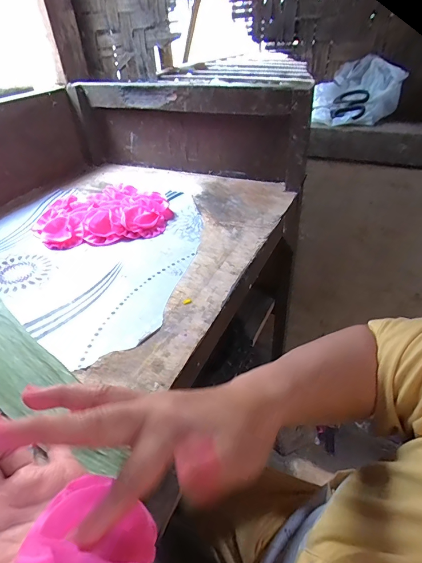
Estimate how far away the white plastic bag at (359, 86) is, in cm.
68.5
